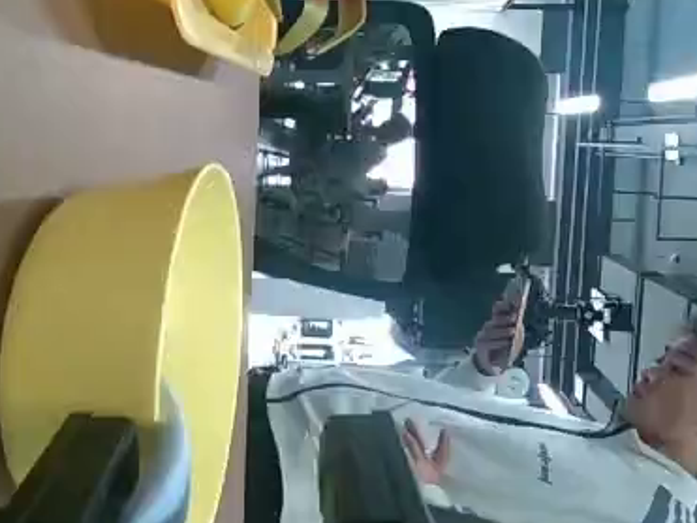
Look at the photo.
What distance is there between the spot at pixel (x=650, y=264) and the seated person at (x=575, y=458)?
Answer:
Roughly 552.6 centimeters in a straight line.
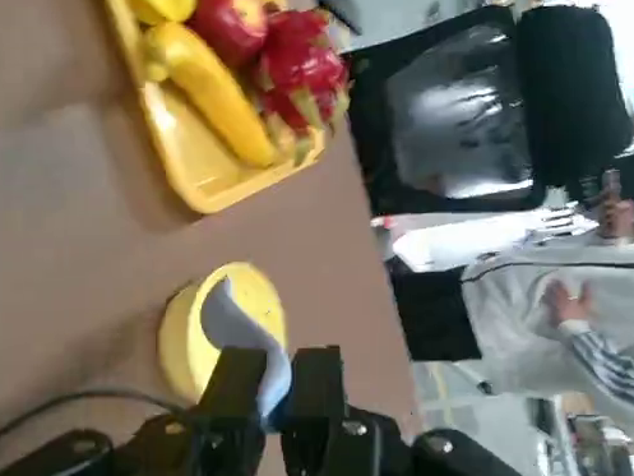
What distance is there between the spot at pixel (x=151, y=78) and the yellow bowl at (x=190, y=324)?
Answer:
Roughly 17.7 centimeters in a straight line.
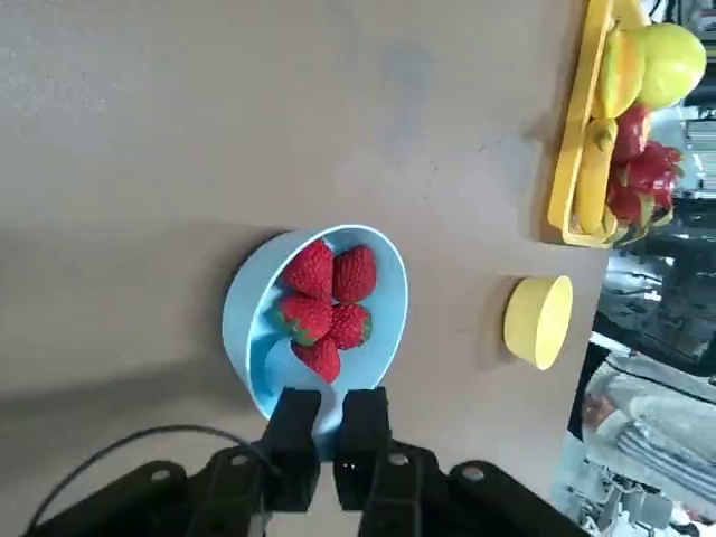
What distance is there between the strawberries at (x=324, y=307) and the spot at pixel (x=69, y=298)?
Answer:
Roughly 12.2 centimeters in a straight line.
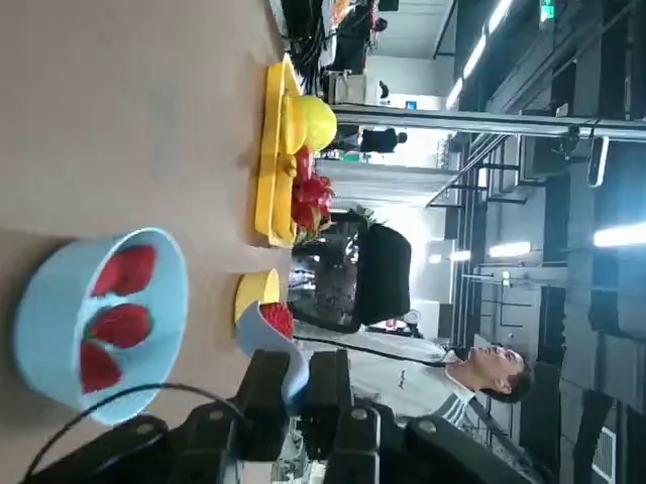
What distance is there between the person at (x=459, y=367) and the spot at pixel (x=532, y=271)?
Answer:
Roughly 518.2 centimeters in a straight line.
